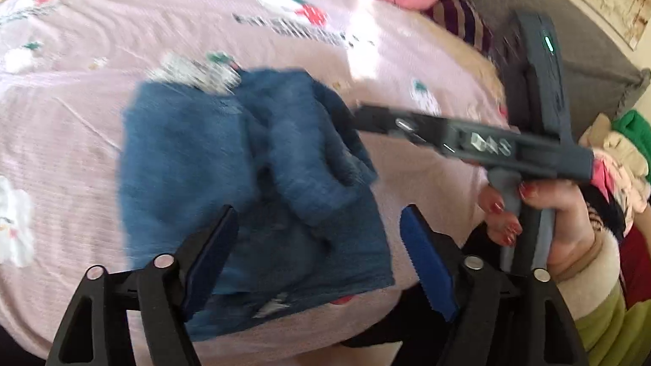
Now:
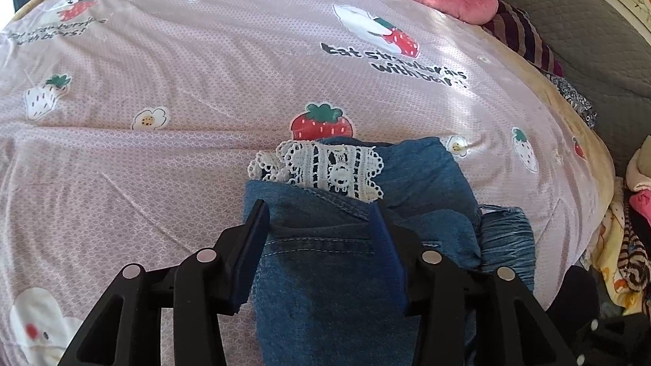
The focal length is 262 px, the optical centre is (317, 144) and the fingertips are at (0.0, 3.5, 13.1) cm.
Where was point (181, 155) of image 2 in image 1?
[110, 83]
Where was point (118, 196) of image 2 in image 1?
[65, 109]
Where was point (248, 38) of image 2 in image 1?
[174, 12]
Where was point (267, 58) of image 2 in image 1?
[185, 25]
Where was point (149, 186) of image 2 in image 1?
[86, 102]
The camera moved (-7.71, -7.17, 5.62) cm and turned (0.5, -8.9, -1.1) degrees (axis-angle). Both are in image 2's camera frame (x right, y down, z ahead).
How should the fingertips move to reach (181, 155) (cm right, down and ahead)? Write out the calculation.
Match in image 1: (110, 83)
Lens distortion: too large to triangulate
Estimated depth ≈ 17.5 cm
Right of the camera ≈ -10.1 cm
Down from the camera ≈ 0.8 cm
From the fingertips = (right, down, depth) − fingertips = (-10.1, 0.8, 17.5) − (0.0, 3.5, 13.1) = (-10.1, -2.7, 4.4) cm
Would the fingertips close on that exact spot? no
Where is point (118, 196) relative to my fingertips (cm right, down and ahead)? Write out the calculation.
Match in image 1: (65, 109)
Lens distortion: too large to triangulate
Estimated depth ≈ 13.9 cm
Right of the camera ≈ -13.7 cm
Down from the camera ≈ 3.6 cm
From the fingertips = (right, down, depth) − fingertips = (-13.7, 3.6, 13.9) − (0.0, 3.5, 13.1) = (-13.7, 0.1, 0.8) cm
Would the fingertips close on that exact spot? no
